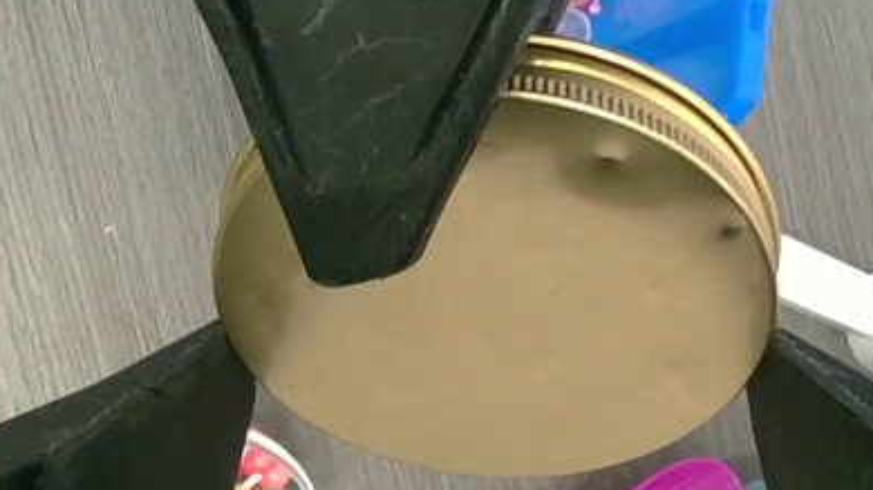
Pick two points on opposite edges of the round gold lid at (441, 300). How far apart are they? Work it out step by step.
Actual size ≈ 8.3 cm
Edge pixels: (253, 371), (765, 180)
Apparent size = √((765 - 253)² + (371 - 180)²) = 546 px
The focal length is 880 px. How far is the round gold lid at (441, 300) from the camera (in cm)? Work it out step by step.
Distance from the camera = focal length × actual size / apparent size = 880 × 8.3 / 546 = 13.4 cm
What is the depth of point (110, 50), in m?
0.33
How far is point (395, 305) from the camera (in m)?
0.13
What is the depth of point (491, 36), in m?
0.09
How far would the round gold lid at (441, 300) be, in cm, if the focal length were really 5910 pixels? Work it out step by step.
Distance from the camera = focal length × actual size / apparent size = 5910 × 8.3 / 546 = 89.8 cm
